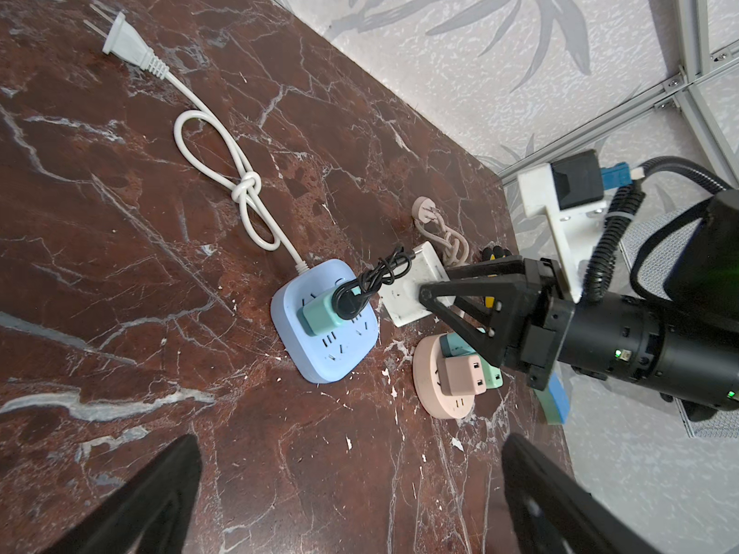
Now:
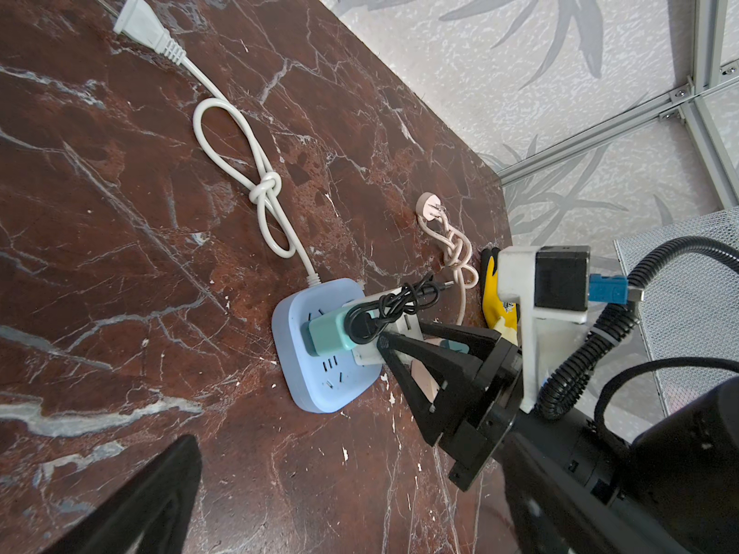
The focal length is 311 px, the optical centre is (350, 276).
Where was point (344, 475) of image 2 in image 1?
[348, 462]
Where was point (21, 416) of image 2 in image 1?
[63, 403]
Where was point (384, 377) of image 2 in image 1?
[385, 372]
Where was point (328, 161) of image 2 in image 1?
[324, 174]
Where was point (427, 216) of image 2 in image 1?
[423, 219]
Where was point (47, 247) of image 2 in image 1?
[81, 263]
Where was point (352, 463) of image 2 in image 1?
[356, 452]
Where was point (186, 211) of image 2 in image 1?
[196, 227]
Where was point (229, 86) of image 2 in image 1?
[230, 114]
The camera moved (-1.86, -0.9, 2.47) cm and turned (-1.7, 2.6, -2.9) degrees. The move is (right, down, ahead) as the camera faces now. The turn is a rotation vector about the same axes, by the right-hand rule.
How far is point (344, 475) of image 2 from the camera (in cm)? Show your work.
Match in image 1: (348, 462)
Lens distortion: small, but non-square pixels can throw off triangulation
Depth by eye ≈ 28.2 cm
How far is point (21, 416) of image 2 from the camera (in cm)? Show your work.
Match in image 1: (63, 403)
Lens distortion: small, but non-square pixels can throw off triangulation
Depth by eye ≈ 15.6 cm
